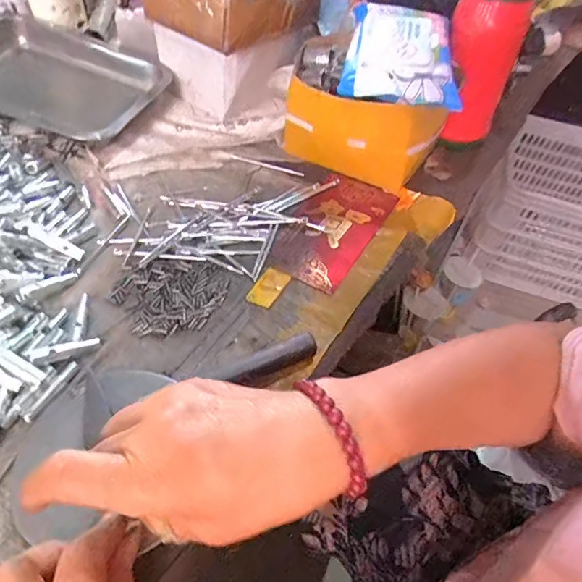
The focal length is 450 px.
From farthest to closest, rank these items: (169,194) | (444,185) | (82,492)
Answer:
(444,185), (169,194), (82,492)

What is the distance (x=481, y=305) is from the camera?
123.2cm

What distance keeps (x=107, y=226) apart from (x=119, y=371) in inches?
7.11

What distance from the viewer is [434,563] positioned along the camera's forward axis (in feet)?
1.339

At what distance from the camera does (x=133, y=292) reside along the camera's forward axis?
0.405m

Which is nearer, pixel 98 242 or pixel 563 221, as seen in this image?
pixel 98 242

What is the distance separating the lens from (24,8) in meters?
0.641

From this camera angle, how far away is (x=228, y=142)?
0.555 meters

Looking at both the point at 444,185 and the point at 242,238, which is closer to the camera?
the point at 242,238

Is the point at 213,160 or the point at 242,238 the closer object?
the point at 242,238

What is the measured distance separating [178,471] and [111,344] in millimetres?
195

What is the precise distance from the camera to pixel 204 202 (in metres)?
0.489

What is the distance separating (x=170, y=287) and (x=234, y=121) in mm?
278

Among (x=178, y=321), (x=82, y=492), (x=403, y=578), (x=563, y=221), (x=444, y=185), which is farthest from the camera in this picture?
(x=563, y=221)

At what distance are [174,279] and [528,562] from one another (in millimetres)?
335

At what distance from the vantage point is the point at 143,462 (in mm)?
200

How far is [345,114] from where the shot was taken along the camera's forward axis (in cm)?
46.6

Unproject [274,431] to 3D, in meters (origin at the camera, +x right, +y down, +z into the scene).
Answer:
(-0.008, 0.069, 0.220)

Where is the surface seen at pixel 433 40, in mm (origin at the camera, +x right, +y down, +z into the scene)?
(142, -249, 460)

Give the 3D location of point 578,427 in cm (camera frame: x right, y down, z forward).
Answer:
(18.3, 8.7, 29.0)

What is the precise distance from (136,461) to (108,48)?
608mm

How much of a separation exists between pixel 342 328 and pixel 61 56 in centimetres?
56.4

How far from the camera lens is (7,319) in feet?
1.186
